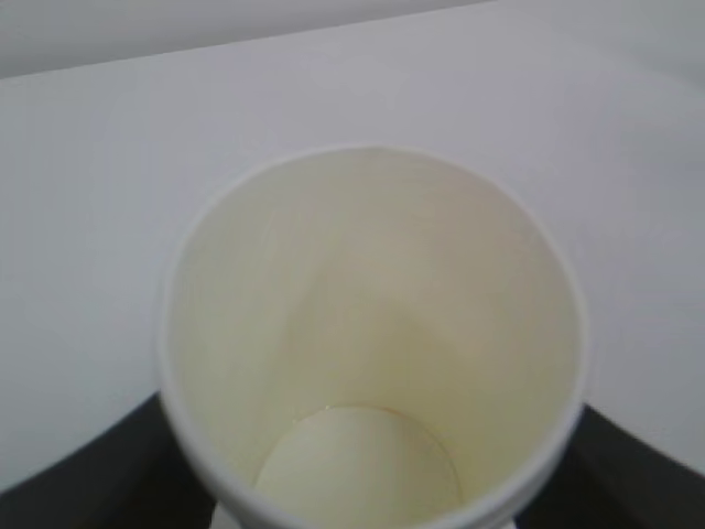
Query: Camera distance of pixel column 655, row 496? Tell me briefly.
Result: The distance between the lens and pixel column 655, row 496 is 0.07 m.
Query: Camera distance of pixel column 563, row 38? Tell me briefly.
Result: The distance between the lens and pixel column 563, row 38 is 0.40 m.
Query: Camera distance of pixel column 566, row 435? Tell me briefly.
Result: The distance between the lens and pixel column 566, row 435 is 0.08 m.
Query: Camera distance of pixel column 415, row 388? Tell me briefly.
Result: The distance between the lens and pixel column 415, row 388 is 0.15 m.
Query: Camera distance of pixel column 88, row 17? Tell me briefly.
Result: The distance between the lens and pixel column 88, row 17 is 0.34 m.
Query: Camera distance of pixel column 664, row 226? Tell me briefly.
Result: The distance between the lens and pixel column 664, row 226 is 0.23 m.
